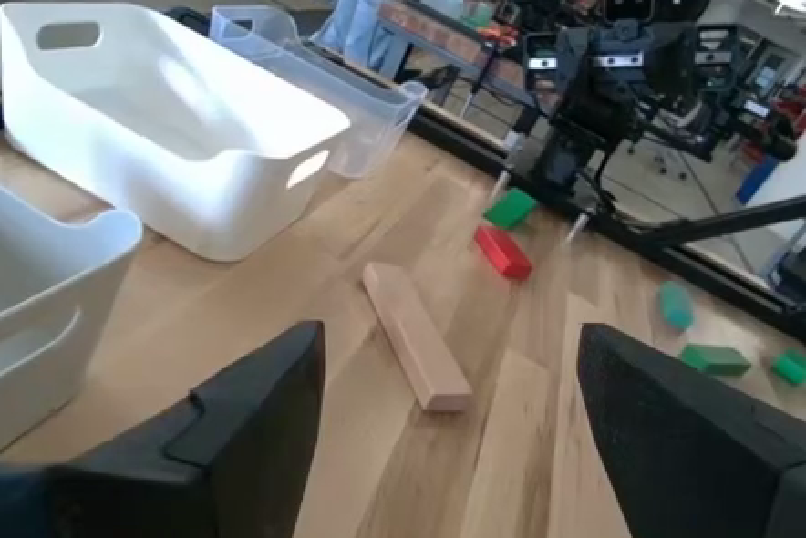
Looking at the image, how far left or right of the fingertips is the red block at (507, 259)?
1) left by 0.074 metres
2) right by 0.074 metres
2
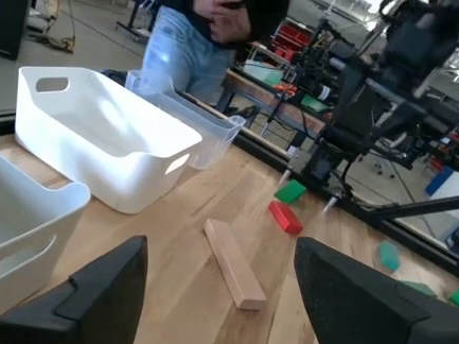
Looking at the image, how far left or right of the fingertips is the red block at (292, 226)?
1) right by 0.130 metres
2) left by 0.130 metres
1
